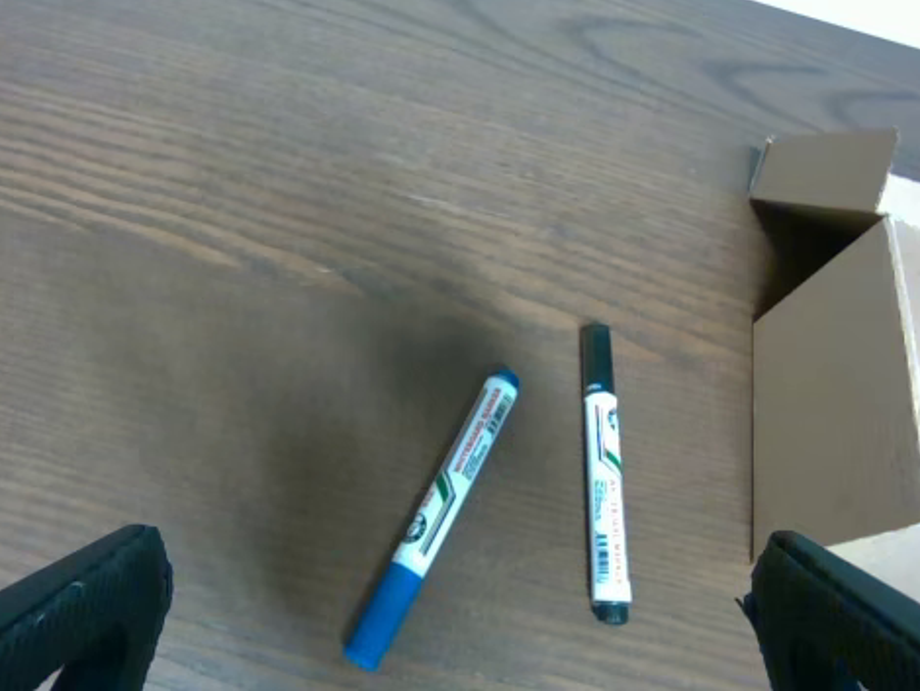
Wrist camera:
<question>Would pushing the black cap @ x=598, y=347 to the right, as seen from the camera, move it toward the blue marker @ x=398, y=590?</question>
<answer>no</answer>
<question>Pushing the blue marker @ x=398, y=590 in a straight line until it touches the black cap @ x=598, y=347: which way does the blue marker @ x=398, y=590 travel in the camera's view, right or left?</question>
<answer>right</answer>
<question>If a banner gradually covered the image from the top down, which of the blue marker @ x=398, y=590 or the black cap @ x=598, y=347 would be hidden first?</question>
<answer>the black cap</answer>
